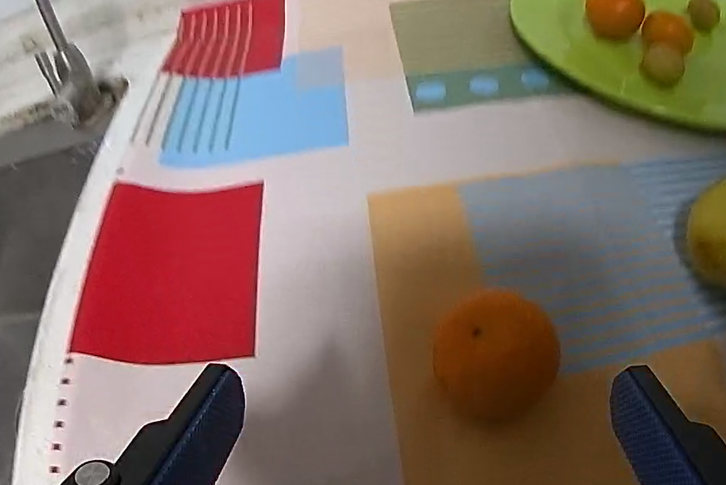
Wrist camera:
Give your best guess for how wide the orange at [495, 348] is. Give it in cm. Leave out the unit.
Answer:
4.0
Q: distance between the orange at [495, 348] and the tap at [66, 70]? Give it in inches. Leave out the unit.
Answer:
13.7
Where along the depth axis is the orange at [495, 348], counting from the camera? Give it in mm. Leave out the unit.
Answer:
147
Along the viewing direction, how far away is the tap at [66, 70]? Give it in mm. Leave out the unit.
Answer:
288
